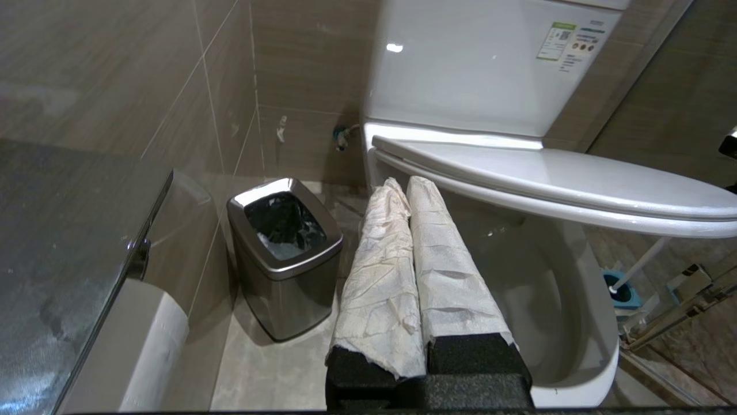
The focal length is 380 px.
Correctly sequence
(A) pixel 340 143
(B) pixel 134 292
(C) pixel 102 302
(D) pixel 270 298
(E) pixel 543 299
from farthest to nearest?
1. (A) pixel 340 143
2. (D) pixel 270 298
3. (E) pixel 543 299
4. (B) pixel 134 292
5. (C) pixel 102 302

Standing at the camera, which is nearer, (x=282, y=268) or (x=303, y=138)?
(x=282, y=268)

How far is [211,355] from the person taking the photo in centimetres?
71.9

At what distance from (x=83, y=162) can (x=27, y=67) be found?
2.95 inches

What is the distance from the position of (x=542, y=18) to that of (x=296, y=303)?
690 millimetres

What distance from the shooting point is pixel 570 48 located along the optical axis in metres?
0.666

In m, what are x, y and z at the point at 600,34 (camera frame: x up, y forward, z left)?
(0.315, 0.652, -0.411)

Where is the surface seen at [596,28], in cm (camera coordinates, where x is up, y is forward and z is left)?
(32.1, 64.3, -39.7)

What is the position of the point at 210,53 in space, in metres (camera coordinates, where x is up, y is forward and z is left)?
(0.259, 0.602, 0.256)

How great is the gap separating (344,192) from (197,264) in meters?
0.670

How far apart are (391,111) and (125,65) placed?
495 mm

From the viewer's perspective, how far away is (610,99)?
1.002 m

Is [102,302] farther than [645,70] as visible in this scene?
No

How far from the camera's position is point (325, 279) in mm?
761

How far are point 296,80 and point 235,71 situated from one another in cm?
22.8

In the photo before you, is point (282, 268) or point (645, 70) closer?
point (282, 268)

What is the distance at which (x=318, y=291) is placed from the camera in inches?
30.64

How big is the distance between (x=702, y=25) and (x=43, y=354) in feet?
4.118

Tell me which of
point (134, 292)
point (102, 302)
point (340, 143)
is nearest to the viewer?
point (102, 302)

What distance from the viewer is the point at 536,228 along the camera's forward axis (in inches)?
24.10

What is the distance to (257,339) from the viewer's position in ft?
2.799

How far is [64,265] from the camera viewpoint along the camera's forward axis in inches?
6.96

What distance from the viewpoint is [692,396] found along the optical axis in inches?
33.46
